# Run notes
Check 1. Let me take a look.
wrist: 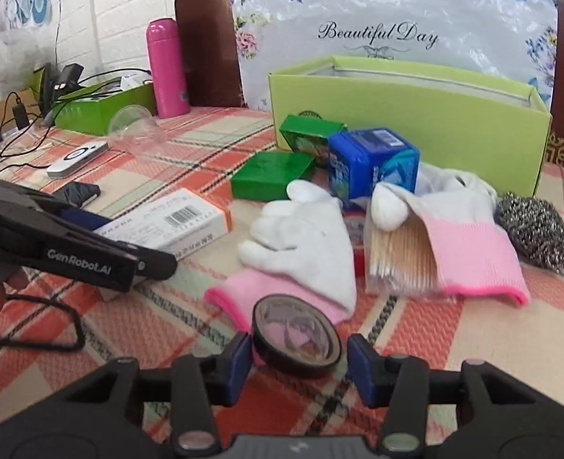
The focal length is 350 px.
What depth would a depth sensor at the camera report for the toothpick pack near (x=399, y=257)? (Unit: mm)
roughly 193 millimeters
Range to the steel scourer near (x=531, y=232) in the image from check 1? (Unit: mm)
roughly 198 millimeters
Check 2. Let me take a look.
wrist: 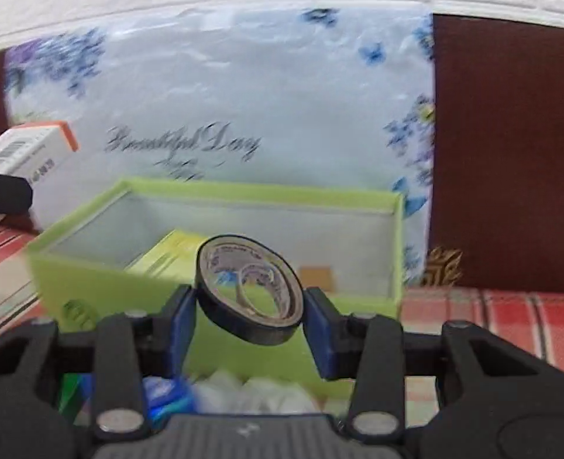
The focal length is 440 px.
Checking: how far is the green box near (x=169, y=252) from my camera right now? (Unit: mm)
roughly 383 millimeters
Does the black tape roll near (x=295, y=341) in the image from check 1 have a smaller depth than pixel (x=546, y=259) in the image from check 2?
yes
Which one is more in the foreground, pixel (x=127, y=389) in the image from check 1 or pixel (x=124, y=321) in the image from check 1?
pixel (x=127, y=389) in the image from check 1
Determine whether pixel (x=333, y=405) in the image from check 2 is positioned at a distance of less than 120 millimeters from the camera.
no
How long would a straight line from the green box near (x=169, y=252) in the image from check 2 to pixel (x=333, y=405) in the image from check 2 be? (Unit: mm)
roughly 199 millimeters
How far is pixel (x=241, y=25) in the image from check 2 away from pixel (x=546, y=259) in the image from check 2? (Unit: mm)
roughly 355 millimeters
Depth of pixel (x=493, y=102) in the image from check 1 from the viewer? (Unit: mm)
roughly 233 millimeters
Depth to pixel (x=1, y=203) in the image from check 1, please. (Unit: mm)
roughly 130 millimeters
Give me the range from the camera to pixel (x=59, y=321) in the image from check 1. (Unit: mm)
roughly 196 millimeters
